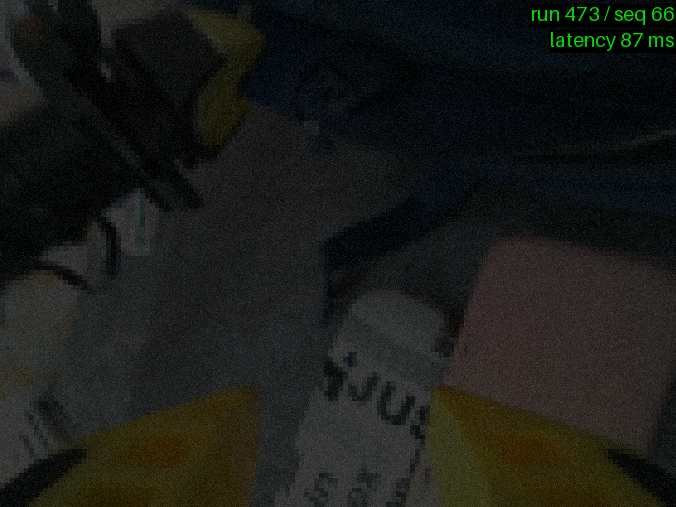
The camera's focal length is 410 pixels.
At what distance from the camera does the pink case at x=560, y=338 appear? approx. 14.4 cm
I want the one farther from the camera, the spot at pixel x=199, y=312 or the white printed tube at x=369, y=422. the spot at pixel x=199, y=312
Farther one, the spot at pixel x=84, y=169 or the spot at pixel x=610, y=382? the spot at pixel x=84, y=169
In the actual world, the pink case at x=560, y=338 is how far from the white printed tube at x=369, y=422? approx. 8.9 cm
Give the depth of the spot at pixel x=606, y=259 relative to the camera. approx. 14.0 cm
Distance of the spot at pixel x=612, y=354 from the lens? approx. 13.3 cm
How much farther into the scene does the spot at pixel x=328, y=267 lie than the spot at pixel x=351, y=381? approx. 5.0 cm
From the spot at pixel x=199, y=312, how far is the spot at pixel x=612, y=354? approx. 30.1 cm
